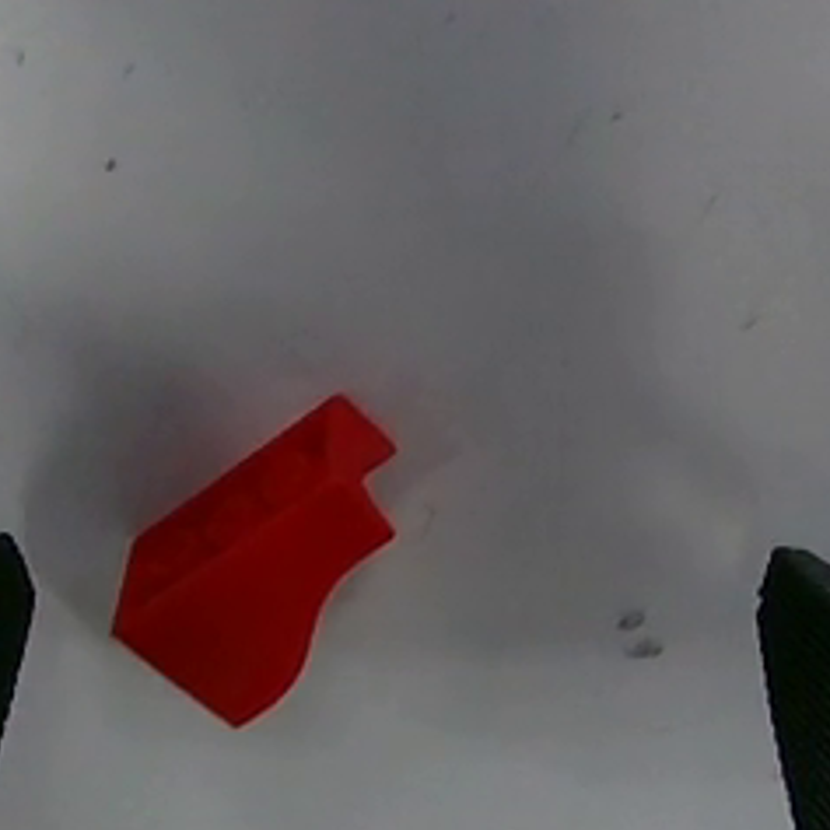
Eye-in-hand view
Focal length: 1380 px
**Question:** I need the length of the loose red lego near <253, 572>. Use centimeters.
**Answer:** About 3 centimeters

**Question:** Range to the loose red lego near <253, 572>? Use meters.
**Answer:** About 0.14 meters

